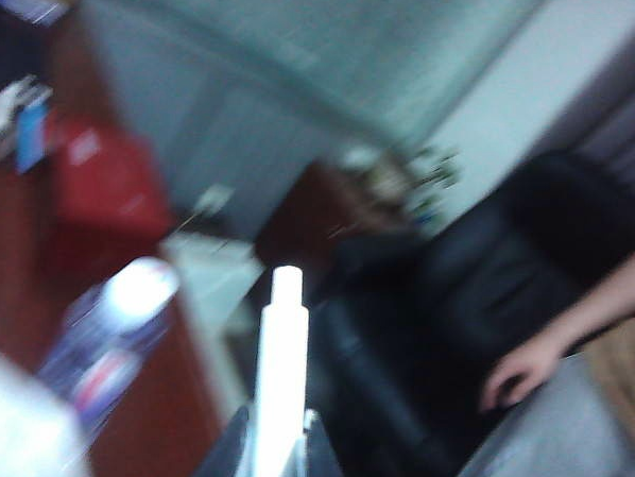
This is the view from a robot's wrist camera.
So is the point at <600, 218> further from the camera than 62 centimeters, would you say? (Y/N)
Y

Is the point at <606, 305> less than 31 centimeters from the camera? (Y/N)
N

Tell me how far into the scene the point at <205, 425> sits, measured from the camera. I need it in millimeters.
Around 470 millimeters.

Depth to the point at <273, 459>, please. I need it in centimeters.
Close to 8.9 centimeters.

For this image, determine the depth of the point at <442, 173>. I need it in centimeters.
It's 175.6 centimeters away.

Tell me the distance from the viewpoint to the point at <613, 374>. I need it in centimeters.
Depth: 70.2 centimeters.

